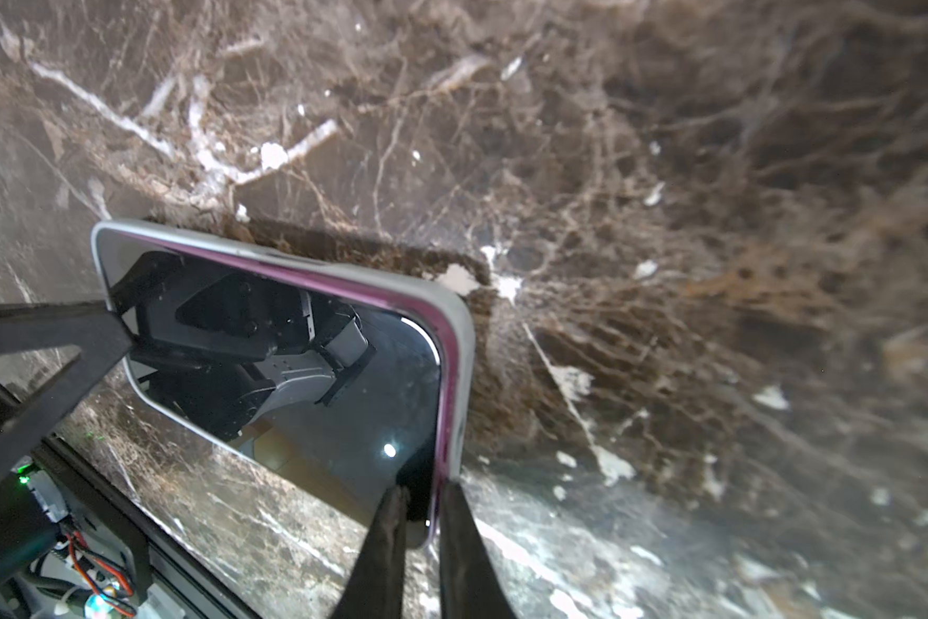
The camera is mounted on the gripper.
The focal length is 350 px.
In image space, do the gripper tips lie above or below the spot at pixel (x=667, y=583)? above
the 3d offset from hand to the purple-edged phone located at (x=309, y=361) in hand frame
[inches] 1.3 inches to the left / 1.0 inches up / 0.9 inches forward
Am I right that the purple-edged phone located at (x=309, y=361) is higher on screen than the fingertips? yes
